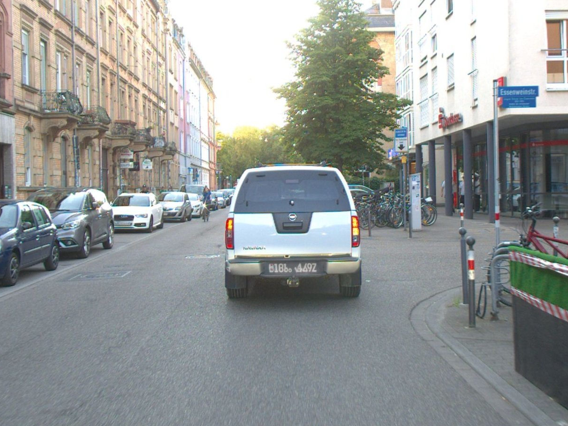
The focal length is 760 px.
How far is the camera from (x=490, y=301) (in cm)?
891

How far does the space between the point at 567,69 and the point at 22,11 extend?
1937 cm

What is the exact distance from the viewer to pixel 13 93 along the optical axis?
27271mm

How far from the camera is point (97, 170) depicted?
132 ft

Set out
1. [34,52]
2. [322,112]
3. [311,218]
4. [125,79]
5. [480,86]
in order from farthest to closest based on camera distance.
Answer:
[125,79]
[322,112]
[34,52]
[480,86]
[311,218]

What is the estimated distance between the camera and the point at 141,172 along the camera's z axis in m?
53.7

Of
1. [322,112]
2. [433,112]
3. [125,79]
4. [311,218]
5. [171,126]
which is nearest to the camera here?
[311,218]

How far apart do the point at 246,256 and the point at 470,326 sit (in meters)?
2.88

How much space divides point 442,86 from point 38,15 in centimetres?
1656

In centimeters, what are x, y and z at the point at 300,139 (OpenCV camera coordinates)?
(101, -422, 4579)

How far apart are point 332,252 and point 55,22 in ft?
88.1

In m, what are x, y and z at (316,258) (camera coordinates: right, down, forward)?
(0.41, 0.55, 9.49)

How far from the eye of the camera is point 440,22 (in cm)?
3153

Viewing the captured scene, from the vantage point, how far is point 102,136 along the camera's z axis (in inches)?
1491

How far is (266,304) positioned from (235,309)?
48 cm

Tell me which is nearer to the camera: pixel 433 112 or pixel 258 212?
pixel 258 212

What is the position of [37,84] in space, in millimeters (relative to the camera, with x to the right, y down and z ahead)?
(-9704, -4814, 30083)

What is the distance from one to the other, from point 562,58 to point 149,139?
32704mm

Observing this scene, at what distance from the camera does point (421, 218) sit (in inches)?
938

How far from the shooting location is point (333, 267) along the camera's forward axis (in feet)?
30.6

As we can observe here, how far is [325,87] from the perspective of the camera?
147 ft

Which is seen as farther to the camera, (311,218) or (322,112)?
(322,112)

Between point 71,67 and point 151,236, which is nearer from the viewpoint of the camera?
point 151,236
